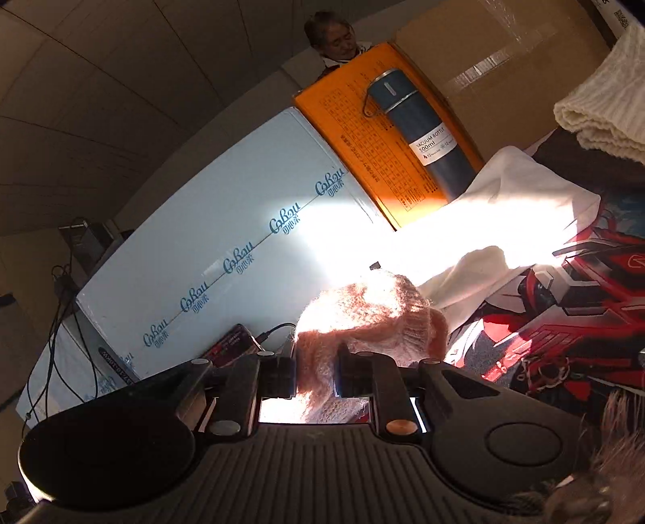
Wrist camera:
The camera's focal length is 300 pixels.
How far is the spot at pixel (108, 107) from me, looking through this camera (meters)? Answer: 1.83
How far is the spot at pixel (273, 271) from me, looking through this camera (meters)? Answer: 0.42
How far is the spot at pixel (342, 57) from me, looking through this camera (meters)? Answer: 0.96
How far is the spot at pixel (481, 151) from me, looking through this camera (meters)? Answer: 0.40
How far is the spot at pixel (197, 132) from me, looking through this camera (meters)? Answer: 3.59
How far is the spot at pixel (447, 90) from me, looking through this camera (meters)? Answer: 0.37
